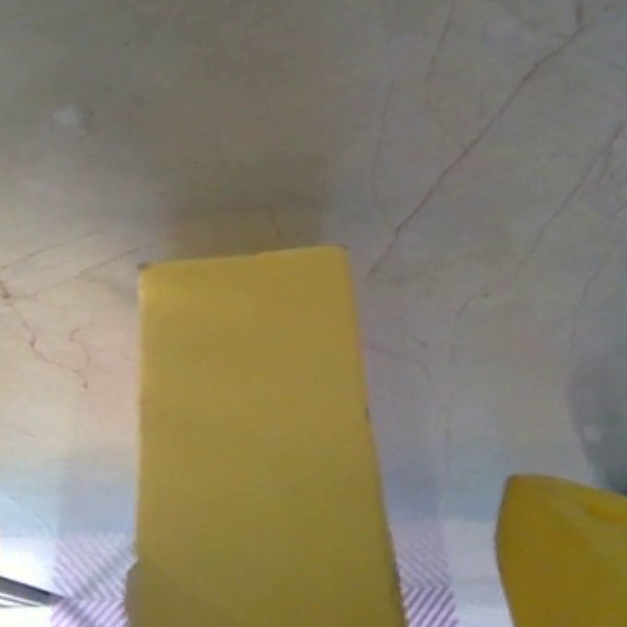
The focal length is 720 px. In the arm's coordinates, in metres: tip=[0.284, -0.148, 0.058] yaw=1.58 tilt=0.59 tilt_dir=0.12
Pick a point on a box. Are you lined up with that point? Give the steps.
Box: at (262, 459)
Going straight down, the gripper lands at: (246, 513)
Gap right in the image ≈ 0.002 m
Gap up in the image ≈ 0.003 m
Image right, in the arm's axes = (cos(yaw), sin(yaw)) = (cos(1.58), sin(1.58)) = (-0.009, 1.000)
Image up, in the arm's axes = (-sin(yaw), cos(yaw)) = (-1.000, -0.009)
Move = gap right × image right + gap up × image up = 0.002 × (-0.009, 1.000) + 0.003 × (-1.000, -0.009) = (-0.003, 0.002) m
Goal = tip + move = (0.284, -0.148) + (-0.003, 0.002) = (0.281, -0.146) m
Distance to move = √((-0.003)² + 0.002²) = 0.004 m
Lined up (within 0.02 m)? 0.004 < 0.02, so yes
